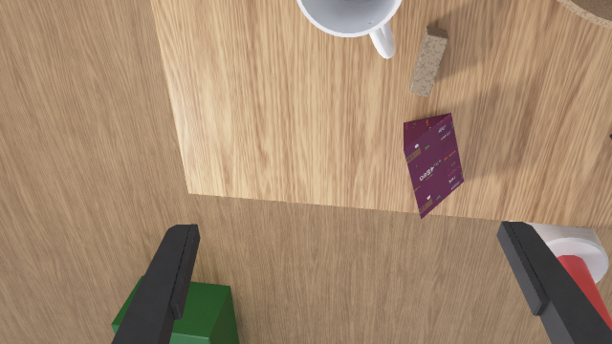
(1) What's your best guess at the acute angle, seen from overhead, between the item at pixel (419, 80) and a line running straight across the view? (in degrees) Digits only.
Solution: 81
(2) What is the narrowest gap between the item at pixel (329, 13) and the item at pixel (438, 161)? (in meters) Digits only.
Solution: 0.095
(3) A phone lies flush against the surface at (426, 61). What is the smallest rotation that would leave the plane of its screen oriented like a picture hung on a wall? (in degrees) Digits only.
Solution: 90
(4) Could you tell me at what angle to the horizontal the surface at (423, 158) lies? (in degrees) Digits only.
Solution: 49
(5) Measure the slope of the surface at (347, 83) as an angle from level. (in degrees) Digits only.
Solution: 0
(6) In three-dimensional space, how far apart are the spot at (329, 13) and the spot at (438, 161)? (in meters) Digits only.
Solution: 0.199
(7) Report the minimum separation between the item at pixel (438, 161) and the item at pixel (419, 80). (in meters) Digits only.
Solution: 0.035
